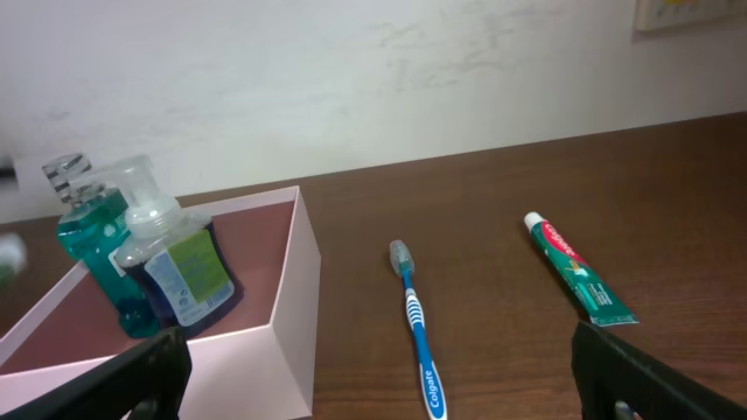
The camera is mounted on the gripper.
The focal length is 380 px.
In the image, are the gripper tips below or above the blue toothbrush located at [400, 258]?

The gripper tips appear below the blue toothbrush located at [400, 258] in the image.

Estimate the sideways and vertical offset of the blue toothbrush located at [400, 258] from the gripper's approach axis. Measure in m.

You'd move 0.028 meters to the right and 0.128 meters down.

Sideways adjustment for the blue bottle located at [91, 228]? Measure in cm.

Approximately 23.2 centimeters to the left.

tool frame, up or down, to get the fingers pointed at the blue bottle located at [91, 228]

For pointing at the blue bottle located at [91, 228], the required vertical shift in the tool frame is down.

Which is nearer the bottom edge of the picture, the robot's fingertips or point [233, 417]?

Point [233, 417] is closer to the bottom edge than the robot's fingertips.

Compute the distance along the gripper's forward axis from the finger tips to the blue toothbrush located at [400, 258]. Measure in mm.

I'd say 247 millimeters.

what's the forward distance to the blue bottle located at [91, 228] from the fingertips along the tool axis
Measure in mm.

Estimated 202 millimeters.

